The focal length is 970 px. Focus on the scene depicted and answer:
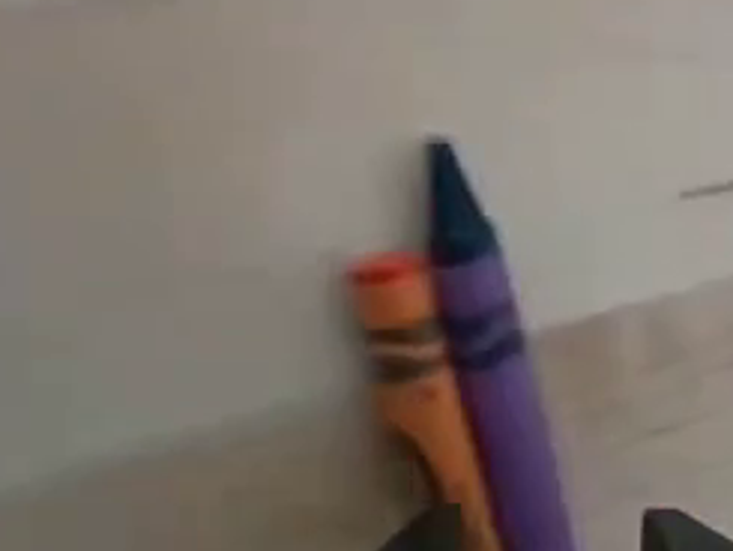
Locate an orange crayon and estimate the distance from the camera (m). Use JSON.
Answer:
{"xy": [450, 447], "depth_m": 0.110}

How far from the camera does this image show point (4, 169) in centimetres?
10.1

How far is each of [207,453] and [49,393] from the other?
1.8cm

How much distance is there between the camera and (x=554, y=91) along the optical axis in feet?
0.38

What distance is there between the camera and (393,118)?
110mm

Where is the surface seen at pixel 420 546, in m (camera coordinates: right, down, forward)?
(0.005, 0.026, 0.090)

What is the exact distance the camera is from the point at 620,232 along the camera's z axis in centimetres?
11.9

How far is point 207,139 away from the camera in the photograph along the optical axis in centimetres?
10.5

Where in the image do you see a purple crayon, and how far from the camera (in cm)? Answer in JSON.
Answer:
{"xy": [519, 447], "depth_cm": 11.2}

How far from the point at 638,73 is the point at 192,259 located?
0.06m

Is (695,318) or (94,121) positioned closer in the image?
(94,121)

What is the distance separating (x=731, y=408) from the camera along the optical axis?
126 mm

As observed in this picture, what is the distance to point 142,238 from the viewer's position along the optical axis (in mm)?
105

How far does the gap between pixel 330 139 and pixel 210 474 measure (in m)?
0.04

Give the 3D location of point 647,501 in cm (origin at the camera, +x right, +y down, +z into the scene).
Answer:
(3.8, 3.0, 12.5)

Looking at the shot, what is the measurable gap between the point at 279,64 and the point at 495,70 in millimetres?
24

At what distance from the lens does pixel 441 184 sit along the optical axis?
11.0 centimetres
